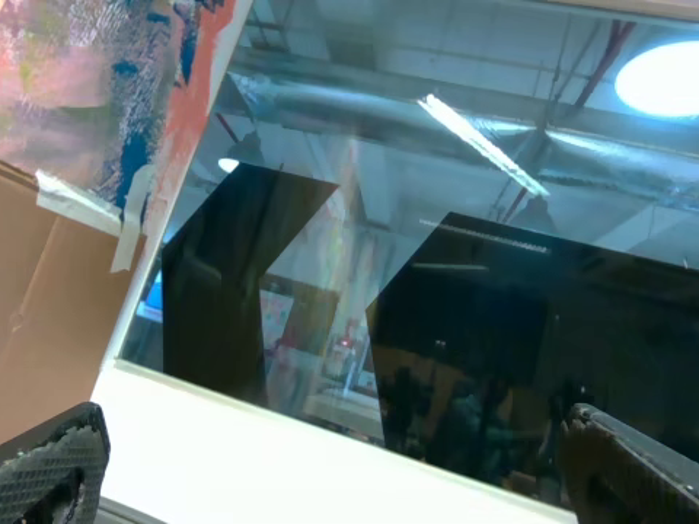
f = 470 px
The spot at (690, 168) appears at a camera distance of 850 mm.
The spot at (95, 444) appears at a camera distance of 90 mm.
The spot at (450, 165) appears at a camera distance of 885 mm.
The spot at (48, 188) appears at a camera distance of 609 mm.
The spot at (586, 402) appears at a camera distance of 767 mm.
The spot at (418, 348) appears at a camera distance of 811 mm.
